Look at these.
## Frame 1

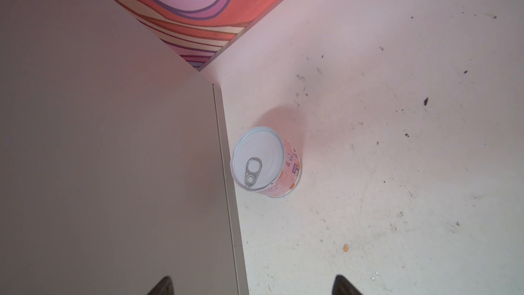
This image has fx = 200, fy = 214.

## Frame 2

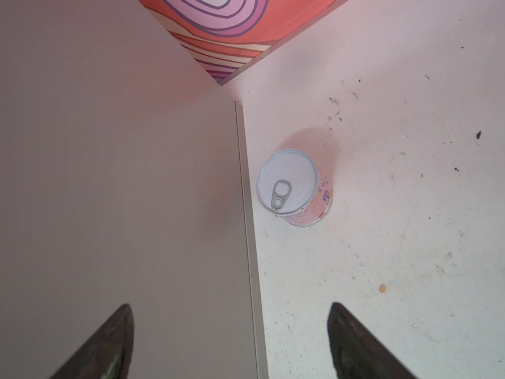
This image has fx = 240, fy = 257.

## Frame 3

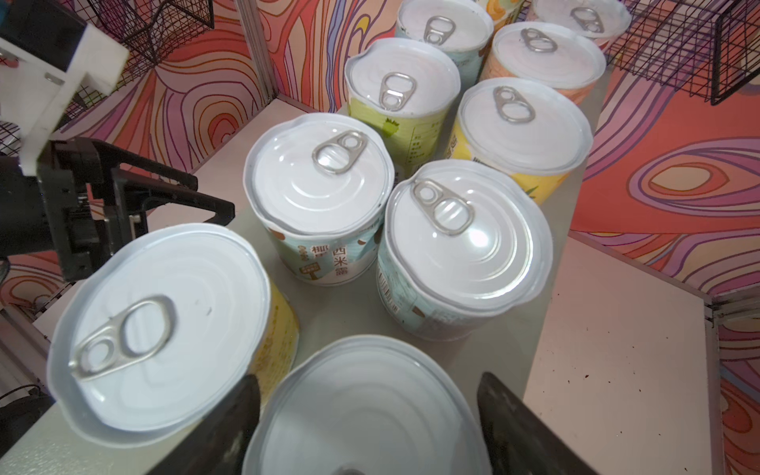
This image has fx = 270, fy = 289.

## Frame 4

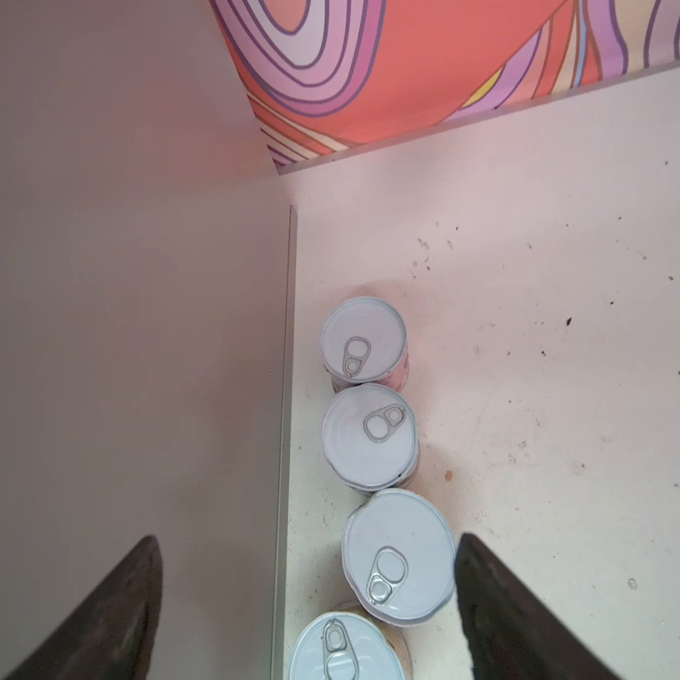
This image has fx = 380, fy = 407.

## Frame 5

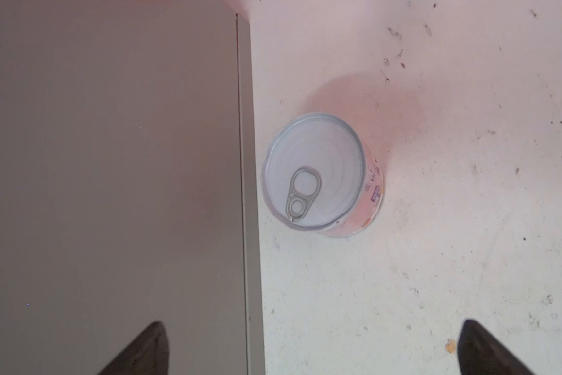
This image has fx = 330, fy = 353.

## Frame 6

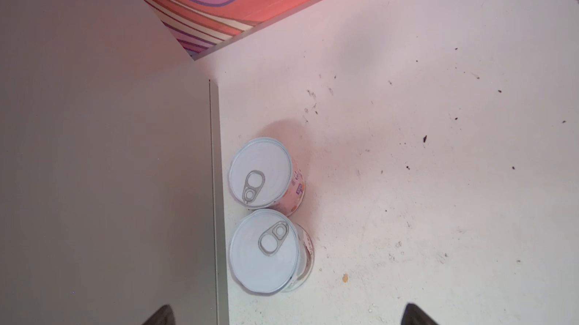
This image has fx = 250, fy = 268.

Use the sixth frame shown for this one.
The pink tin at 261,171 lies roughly 177 mm from the fingertips.
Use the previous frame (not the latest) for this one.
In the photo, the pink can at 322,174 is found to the right of the gripper.
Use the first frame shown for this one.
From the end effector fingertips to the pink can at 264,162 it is 154 mm.
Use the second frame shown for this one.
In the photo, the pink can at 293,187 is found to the right of the gripper.
